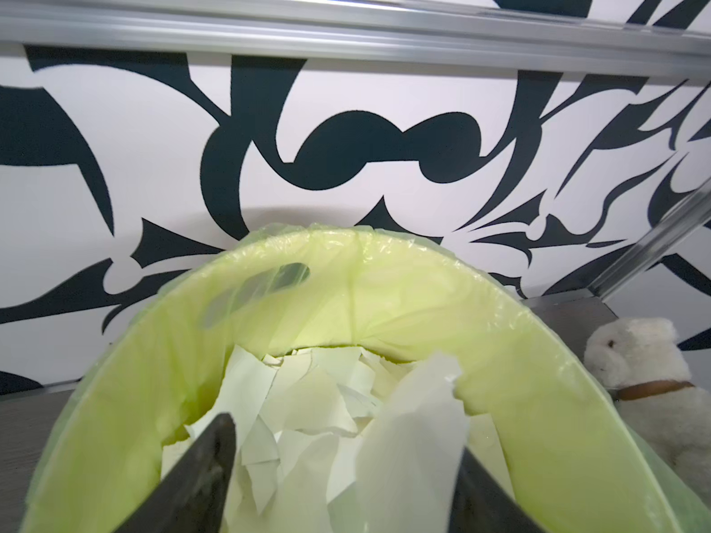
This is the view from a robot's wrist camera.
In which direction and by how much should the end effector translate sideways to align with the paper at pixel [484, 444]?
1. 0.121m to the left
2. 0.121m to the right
2
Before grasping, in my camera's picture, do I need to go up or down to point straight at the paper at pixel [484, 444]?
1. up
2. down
2
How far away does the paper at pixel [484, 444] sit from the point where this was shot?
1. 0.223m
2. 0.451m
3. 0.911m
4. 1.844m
1
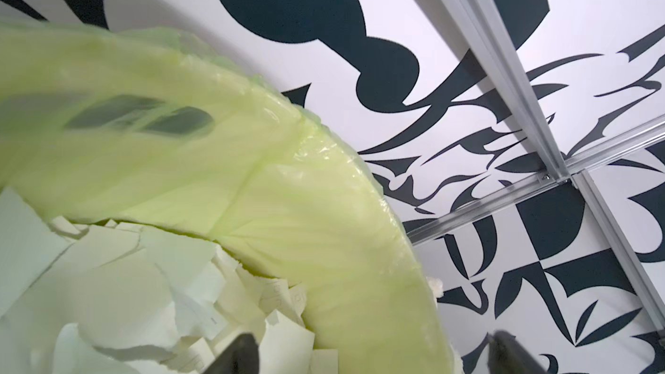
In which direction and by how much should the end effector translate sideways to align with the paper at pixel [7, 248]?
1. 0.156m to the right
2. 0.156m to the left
2
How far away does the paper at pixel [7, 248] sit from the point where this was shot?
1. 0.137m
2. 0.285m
1
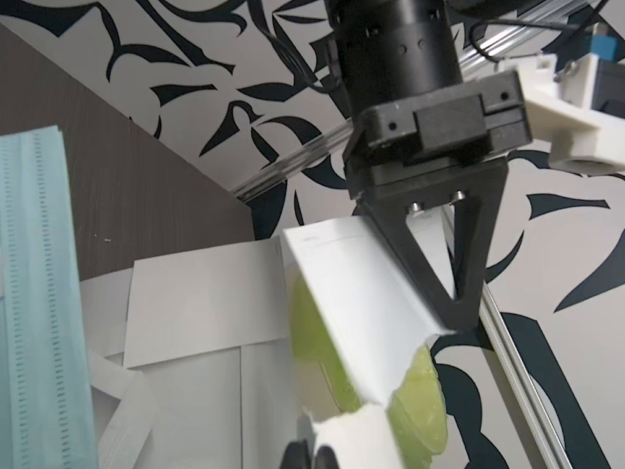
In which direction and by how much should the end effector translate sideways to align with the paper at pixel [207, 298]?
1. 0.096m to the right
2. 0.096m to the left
2
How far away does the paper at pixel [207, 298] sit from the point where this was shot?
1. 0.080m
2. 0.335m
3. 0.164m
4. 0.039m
2
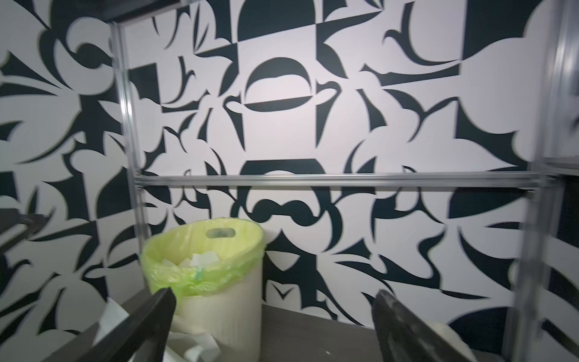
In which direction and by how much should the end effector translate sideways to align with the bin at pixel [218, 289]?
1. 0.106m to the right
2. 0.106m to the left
2
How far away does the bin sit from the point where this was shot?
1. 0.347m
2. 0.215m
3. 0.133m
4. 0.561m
1
